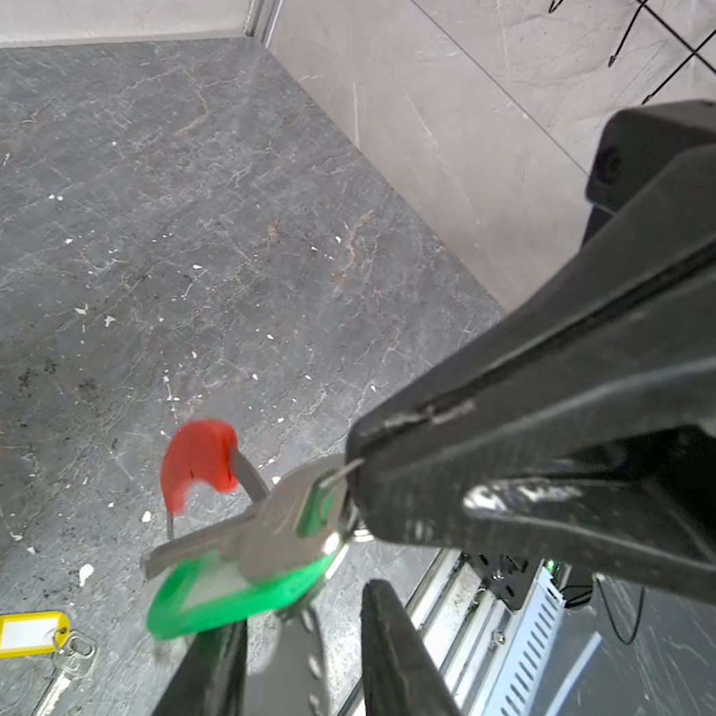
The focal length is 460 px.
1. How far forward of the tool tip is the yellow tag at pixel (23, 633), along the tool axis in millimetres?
125 mm
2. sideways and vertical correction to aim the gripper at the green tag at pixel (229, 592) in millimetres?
left 13 mm, up 15 mm
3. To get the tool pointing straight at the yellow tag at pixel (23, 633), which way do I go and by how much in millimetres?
left 176 mm, down 191 mm
